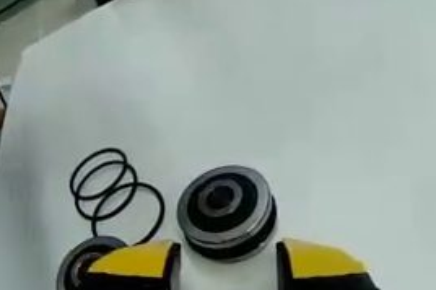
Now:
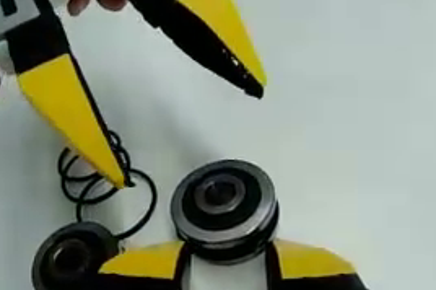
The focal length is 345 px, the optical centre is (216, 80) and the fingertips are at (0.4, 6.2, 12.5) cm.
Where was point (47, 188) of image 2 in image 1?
[62, 208]
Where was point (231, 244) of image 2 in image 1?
[232, 243]
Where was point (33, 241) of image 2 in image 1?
[54, 259]
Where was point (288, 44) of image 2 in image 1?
[275, 47]
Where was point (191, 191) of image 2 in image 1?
[194, 198]
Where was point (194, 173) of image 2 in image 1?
[196, 181]
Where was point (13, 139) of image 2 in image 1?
[24, 163]
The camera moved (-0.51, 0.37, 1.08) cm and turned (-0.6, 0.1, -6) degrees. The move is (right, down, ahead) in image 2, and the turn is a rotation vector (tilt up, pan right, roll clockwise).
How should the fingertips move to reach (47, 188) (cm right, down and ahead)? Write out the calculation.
Match in image 1: (62, 208)
Lens distortion: too large to triangulate
Depth ≈ 17.5 cm
Right of the camera ≈ -9.7 cm
Down from the camera ≈ 6.2 cm
Offset = (right, down, depth) - fingertips = (-9.7, 6.2, 17.5) - (0.4, 6.2, 12.5) = (-10.1, 0.0, 5.0) cm
Between the fingers? no
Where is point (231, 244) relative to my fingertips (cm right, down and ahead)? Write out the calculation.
Match in image 1: (232, 243)
Lens distortion: significant, but it mostly cancels in the depth
Without the rotation = (232, 243) rotated by (0.6, -0.1, 6) degrees = (214, 239)
Shift in x = 214 - 231 = -17 px
Pixels from centre = 214 - 216 = -2 px
Depth = (focal length * move right - pixels from centre * move ahead) / shift = (345 * (-0.51) - (-2) * 1.08) / (-17) = (-175.95 - (-2.16)) / (-17) = -173.79 / (-17) = 10.2 cm
Right of the camera ≈ 0.5 cm
Down from the camera ≈ 5.3 cm
Offset = (right, down, depth) - fingertips = (0.5, 5.3, 10.2) - (0.4, 6.2, 12.5) = (0.1, -0.9, -2.3) cm
Between the fingers? yes
